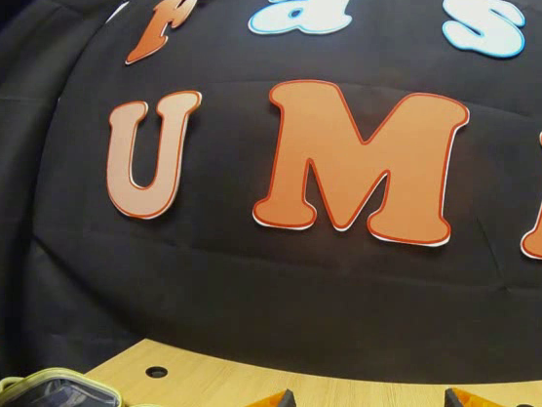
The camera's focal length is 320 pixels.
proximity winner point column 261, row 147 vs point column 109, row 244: point column 261, row 147
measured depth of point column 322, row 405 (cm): 49.4
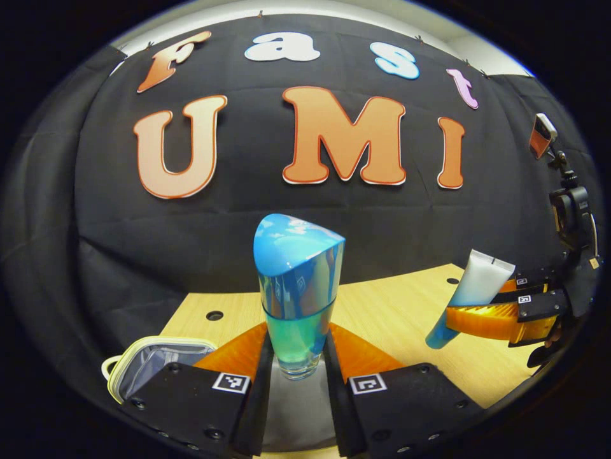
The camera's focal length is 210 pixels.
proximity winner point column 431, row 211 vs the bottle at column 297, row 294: bottle at column 297, row 294
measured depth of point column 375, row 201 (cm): 61.4
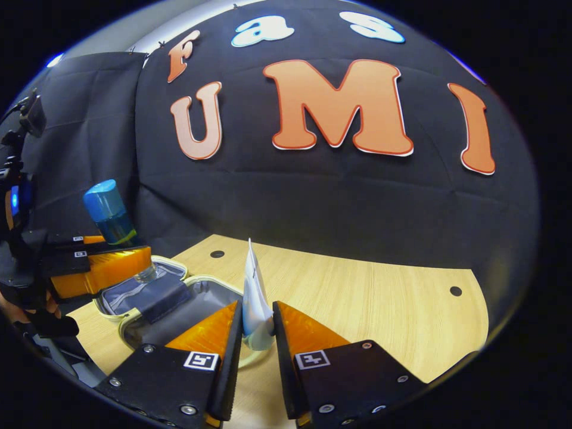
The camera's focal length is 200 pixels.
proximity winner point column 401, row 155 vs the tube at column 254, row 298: tube at column 254, row 298
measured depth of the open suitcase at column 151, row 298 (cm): 31.8
